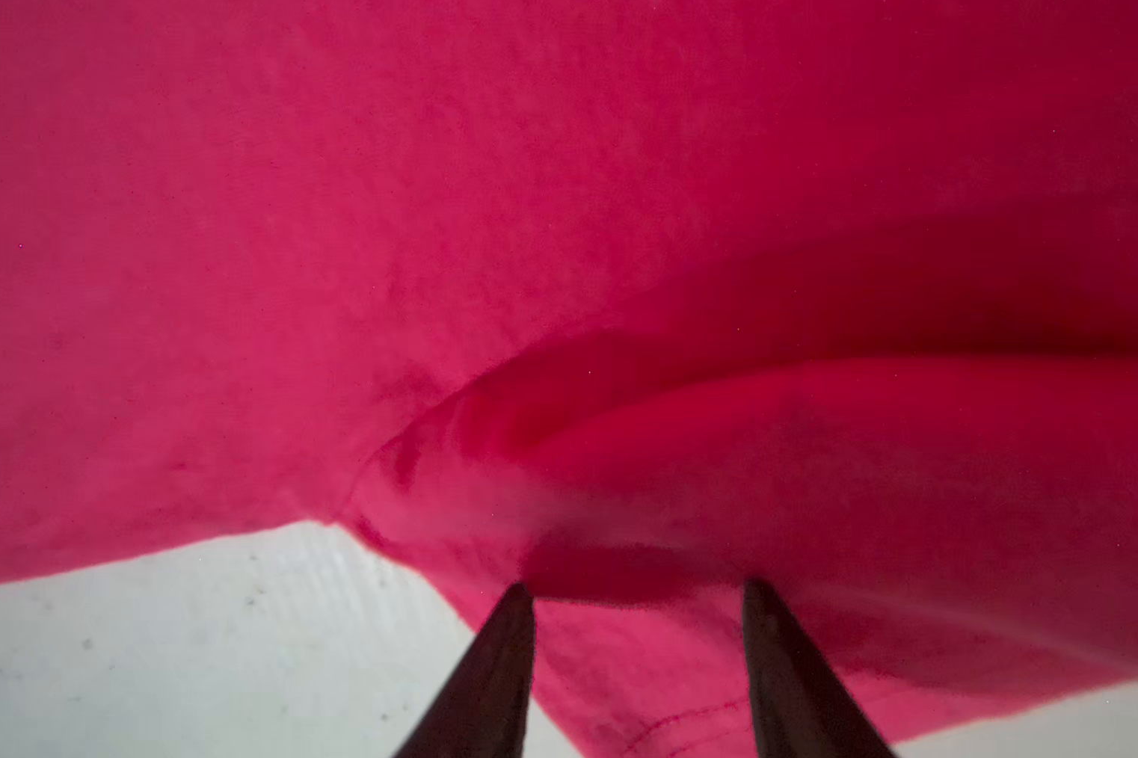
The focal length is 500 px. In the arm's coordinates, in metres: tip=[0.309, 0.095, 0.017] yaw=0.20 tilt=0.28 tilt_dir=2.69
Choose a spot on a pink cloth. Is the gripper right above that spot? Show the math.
Pink cloth: at (641, 244)
Spot straight below the gripper: (642, 584)
Gap right in the image ≈ -0.001 m
Gap up in the image ≈ 0.062 m
Image right, in the arm's axes = (cos(yaw), sin(yaw)) = (cos(0.20), sin(0.20)) = (0.980, 0.199)
Image up, in the arm's axes = (-sin(yaw), cos(yaw)) = (-0.199, 0.980)
Move = gap right × image right + gap up × image up = -0.001 × (0.980, 0.199) + 0.062 × (-0.199, 0.980) = (-0.013, 0.061) m
Goal = tip + move = (0.309, 0.095) + (-0.013, 0.061) = (0.296, 0.156) m
Length of the move = √((-0.013)² + 0.061²) = 0.062 m
Lined up (within 0.02 m)? 0.062 ≥ 0.02, so no
